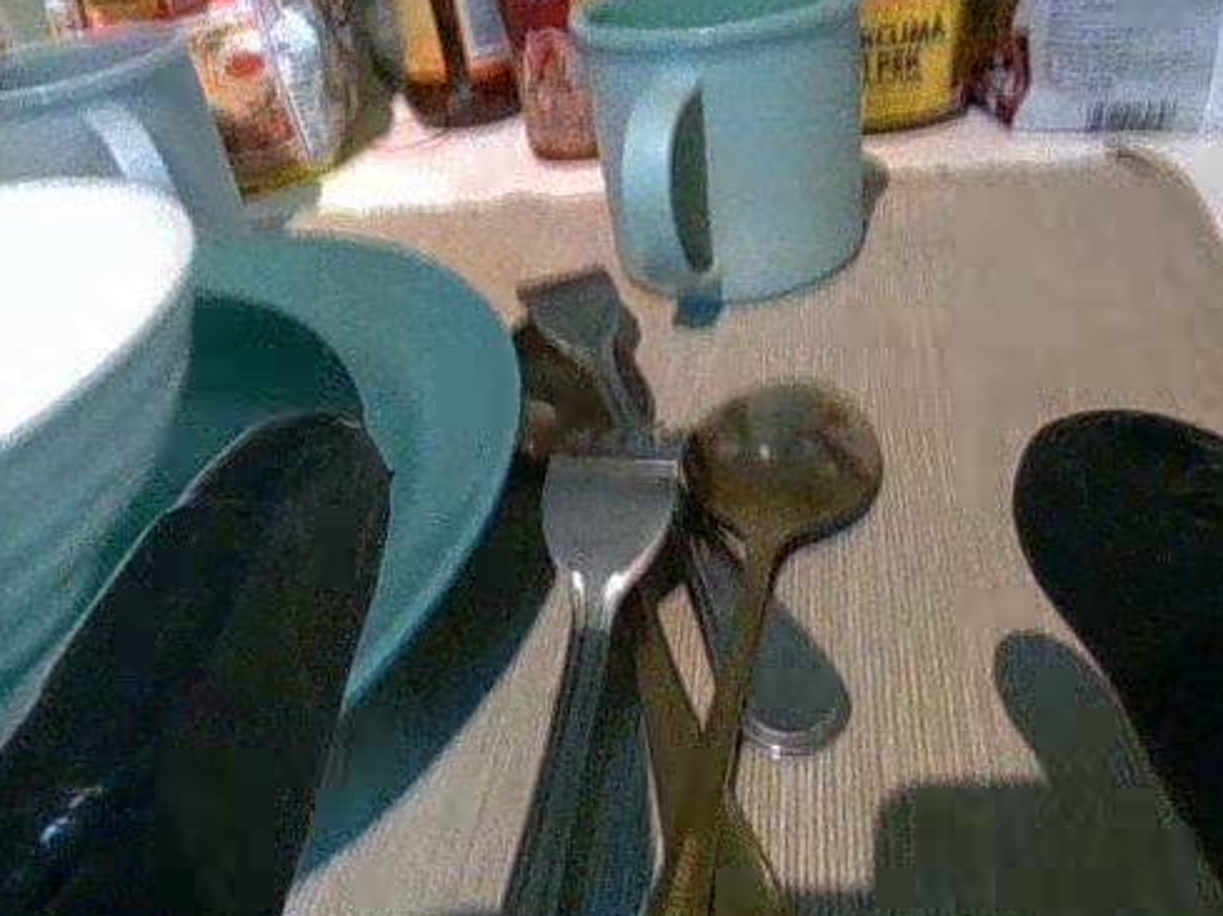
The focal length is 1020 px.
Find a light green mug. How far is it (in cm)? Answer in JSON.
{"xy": [721, 63], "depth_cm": 24.1}
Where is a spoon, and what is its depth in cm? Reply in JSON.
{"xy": [781, 461], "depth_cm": 21.1}
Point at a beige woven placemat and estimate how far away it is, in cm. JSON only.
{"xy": [989, 839], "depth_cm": 14.3}
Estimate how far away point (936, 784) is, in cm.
15.1
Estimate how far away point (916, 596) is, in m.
0.181
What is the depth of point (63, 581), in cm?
17.1
